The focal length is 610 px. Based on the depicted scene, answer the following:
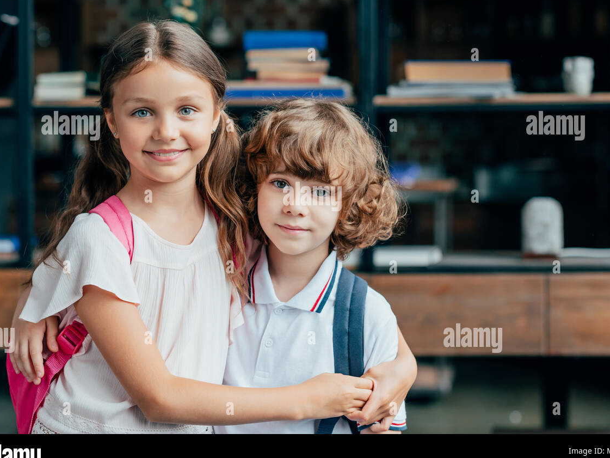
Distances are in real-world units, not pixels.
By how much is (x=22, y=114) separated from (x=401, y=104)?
3.83 ft

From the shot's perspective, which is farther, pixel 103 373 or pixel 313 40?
pixel 313 40

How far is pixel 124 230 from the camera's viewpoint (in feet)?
2.94

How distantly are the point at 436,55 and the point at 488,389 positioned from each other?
2.78 meters

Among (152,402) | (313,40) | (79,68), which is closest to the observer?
(152,402)

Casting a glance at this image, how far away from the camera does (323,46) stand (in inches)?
68.7

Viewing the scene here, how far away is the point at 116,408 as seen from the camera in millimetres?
912

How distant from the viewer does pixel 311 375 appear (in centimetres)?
94

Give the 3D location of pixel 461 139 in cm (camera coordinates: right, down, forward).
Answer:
(134, -77, 522)

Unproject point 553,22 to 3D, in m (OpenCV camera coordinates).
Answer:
(1.93, -1.61, 4.72)

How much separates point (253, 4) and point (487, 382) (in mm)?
3653

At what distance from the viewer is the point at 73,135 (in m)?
2.02

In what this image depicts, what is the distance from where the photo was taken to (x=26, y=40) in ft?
6.11

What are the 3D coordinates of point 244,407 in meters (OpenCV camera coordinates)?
(-0.08, 0.25, 0.86)

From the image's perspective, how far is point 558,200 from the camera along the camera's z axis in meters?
4.58

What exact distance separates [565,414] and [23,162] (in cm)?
206

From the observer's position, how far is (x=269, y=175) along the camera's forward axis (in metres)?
0.95

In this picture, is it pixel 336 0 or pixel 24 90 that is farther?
pixel 336 0

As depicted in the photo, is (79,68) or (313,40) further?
(79,68)

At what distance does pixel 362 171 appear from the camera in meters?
1.01

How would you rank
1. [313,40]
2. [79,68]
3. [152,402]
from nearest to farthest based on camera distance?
[152,402] → [313,40] → [79,68]

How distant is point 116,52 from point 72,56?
1.38 metres
